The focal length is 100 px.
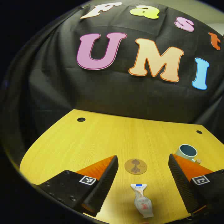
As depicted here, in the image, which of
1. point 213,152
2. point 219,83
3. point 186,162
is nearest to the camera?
point 186,162

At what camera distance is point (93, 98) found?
670mm

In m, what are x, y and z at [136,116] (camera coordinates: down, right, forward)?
(0.039, 0.173, 0.682)

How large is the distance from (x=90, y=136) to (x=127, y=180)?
0.924 ft

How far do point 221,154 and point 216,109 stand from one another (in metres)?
0.46

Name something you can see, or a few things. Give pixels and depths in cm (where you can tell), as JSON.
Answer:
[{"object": "round brown coaster", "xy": [136, 166], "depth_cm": 29.9}, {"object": "small white toothpaste tube", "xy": [141, 201]}, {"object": "yellow desktop", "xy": [100, 140], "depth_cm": 44.1}]

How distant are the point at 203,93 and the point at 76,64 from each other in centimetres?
93.4

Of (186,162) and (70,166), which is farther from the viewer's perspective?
(70,166)

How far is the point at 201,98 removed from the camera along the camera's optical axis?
0.50m

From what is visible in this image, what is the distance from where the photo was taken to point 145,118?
2.217ft

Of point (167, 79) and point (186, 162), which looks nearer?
point (186, 162)

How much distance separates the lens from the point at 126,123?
2.005ft

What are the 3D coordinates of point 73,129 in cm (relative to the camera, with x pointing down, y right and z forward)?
(10.1, -20.9, 49.5)

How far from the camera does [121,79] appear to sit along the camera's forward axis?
58.5 centimetres

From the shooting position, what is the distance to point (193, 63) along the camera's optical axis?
420 mm

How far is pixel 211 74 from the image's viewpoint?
0.40 metres

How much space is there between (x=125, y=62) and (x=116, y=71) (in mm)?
83

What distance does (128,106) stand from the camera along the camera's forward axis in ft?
2.16
